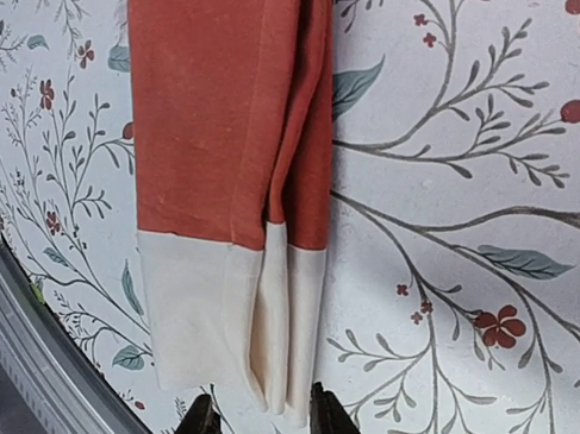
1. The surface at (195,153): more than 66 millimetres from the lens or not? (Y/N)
Y.
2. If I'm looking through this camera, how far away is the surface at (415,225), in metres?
0.12 metres.
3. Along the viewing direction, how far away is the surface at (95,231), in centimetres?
About 20 centimetres from the camera.
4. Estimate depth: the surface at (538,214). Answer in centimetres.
Looks like 10 centimetres.
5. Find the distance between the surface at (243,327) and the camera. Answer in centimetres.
14 centimetres.
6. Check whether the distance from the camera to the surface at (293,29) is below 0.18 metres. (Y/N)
Y.
